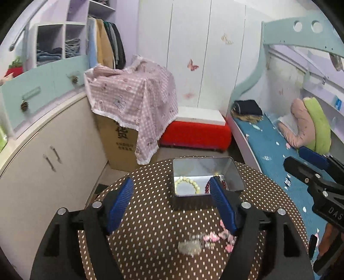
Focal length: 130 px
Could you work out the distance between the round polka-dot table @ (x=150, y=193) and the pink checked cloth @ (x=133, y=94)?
About 24.5 in.

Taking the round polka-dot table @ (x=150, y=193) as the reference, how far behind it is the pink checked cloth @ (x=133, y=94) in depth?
About 17.2 in.

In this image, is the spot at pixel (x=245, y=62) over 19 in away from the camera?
Yes.

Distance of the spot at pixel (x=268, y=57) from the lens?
About 39.6 in.

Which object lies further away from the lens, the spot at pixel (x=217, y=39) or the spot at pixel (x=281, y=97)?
The spot at pixel (x=281, y=97).

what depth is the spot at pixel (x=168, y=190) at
About 11.7 in.

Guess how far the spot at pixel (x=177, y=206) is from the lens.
About 9.5 in.

